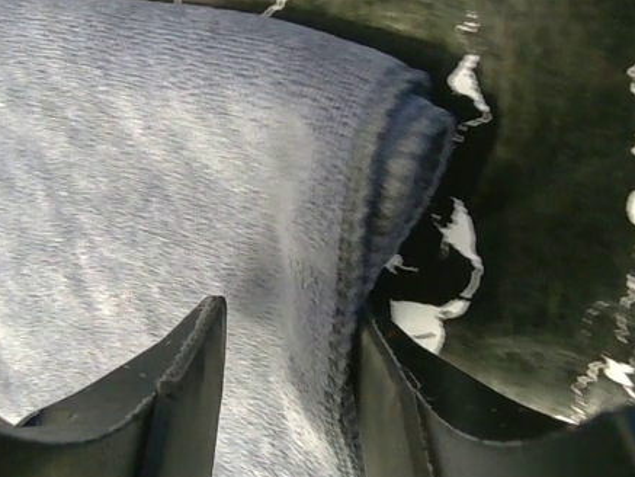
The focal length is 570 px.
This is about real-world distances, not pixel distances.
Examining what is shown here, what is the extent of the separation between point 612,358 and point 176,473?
0.312 feet

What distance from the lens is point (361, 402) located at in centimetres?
13.7

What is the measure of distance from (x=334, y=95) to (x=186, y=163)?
0.049 meters

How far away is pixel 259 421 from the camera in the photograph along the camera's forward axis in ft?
0.527

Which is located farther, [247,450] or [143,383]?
[247,450]

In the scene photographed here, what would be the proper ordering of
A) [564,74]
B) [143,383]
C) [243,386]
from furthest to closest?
[243,386] → [564,74] → [143,383]

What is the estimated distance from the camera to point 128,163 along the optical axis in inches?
6.23

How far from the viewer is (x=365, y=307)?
0.431 ft

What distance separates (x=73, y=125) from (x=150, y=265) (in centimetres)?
4.6

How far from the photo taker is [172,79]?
14.0 cm

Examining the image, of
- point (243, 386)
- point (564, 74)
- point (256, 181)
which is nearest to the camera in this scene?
point (564, 74)

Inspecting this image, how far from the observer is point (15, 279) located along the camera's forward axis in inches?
7.92

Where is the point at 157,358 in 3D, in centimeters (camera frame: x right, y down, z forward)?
(-2.9, 2.1, 10.1)

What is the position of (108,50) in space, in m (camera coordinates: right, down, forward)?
(-0.056, -0.050, 0.149)

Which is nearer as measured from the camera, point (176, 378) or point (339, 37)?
point (176, 378)

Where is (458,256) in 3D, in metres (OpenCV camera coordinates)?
(0.033, 0.004, 0.135)

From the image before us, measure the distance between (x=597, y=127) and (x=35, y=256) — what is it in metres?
0.173

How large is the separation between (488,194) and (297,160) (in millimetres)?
43

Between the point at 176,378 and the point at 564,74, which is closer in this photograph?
the point at 176,378

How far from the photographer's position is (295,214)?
13.0 cm

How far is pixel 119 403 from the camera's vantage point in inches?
3.17

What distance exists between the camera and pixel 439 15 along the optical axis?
0.390ft

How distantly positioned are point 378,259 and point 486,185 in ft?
0.095
